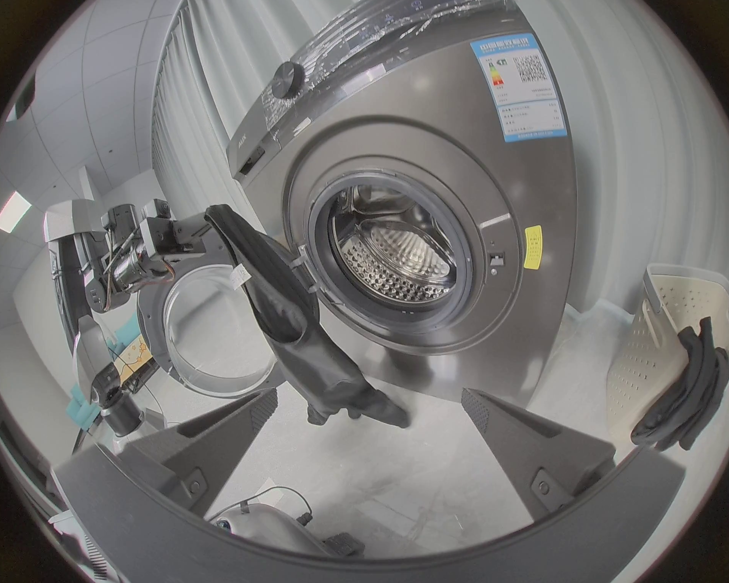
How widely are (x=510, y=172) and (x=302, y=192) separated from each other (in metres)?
0.329

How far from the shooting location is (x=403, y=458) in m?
0.432

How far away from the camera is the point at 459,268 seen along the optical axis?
0.865 feet

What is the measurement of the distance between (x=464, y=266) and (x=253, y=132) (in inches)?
17.22

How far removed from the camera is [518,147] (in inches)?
5.38

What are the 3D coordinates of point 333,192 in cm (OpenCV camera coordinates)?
(-5.0, -15.9, 29.7)

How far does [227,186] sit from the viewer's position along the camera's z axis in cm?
113.3

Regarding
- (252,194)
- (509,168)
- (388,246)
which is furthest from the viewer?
(388,246)

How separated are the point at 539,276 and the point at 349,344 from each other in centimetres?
52.0

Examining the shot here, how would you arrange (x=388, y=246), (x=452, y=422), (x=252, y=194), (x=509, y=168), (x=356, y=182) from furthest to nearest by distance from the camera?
(x=388, y=246) → (x=452, y=422) → (x=252, y=194) → (x=356, y=182) → (x=509, y=168)

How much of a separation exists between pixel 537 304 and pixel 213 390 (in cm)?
68.2

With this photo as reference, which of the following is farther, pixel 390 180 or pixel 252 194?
pixel 252 194

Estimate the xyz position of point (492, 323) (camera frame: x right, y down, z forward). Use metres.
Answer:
(0.208, 0.053, 0.286)

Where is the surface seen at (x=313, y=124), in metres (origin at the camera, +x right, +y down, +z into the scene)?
(-0.073, -0.239, 0.226)

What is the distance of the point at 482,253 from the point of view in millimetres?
237

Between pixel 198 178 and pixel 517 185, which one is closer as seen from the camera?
pixel 517 185

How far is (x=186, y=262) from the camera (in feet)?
1.062

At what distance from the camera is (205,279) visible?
1.161 feet

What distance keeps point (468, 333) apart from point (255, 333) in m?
0.478

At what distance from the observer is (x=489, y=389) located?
0.383 metres

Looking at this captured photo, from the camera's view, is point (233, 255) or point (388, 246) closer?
point (233, 255)

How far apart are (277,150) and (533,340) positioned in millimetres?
538

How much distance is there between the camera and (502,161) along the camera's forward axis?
15.5cm
